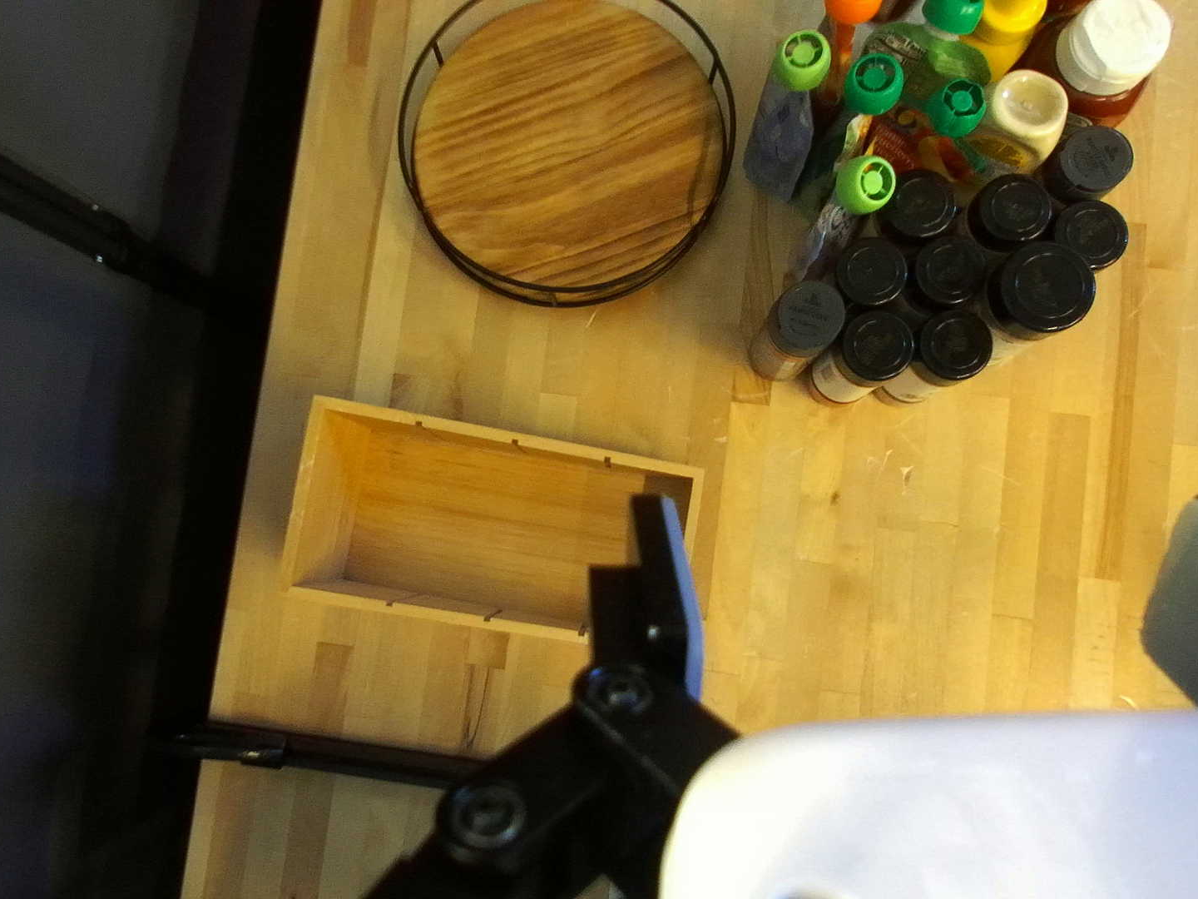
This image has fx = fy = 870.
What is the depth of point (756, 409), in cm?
63.9
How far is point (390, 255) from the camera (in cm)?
67.0
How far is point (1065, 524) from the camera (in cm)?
61.7
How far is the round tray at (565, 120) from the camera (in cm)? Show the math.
Actual span ≈ 24.9 cm
Edges: (398, 153), (732, 153)
Apparent span = 732 - 398 = 334 px
Depth = focal length * actual span / apparent span = 870 * 24.9 / 334 = 64.9 cm
